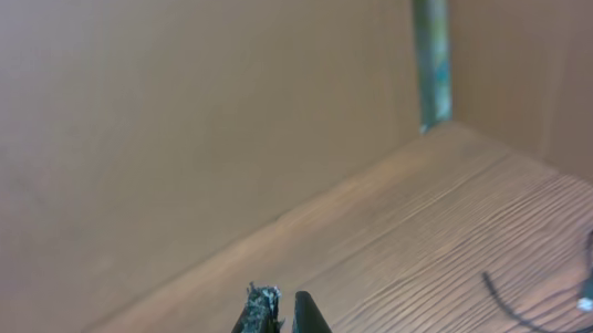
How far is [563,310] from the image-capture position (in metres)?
0.43

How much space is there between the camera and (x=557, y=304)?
1.454 ft

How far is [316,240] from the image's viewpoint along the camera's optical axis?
0.64m

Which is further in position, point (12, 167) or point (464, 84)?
point (464, 84)

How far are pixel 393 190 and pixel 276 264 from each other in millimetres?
256

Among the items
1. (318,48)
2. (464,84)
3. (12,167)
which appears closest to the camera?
(12,167)

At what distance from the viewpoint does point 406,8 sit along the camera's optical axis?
25.21 inches

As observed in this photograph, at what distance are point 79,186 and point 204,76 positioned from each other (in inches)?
9.91

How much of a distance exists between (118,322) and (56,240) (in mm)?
195

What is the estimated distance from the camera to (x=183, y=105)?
1.803 feet

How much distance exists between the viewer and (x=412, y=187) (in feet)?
2.19

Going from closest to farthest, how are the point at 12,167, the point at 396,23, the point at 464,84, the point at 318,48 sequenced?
1. the point at 12,167
2. the point at 318,48
3. the point at 396,23
4. the point at 464,84

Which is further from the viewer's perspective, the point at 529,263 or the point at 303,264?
the point at 303,264

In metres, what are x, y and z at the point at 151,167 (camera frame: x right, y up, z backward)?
(-0.233, -0.002, -0.570)

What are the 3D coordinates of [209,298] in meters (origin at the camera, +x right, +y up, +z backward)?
(-0.152, -0.230, -0.616)

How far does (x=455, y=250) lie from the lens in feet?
1.78

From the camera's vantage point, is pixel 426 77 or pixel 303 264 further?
pixel 426 77

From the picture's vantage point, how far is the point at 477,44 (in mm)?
634

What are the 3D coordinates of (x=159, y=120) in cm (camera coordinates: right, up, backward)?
(-20.8, 7.1, -54.4)

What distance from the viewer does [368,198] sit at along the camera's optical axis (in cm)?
67.9

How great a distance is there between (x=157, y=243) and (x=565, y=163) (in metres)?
0.70

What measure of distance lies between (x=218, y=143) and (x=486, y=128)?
1.689 feet

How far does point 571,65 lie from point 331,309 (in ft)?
1.59
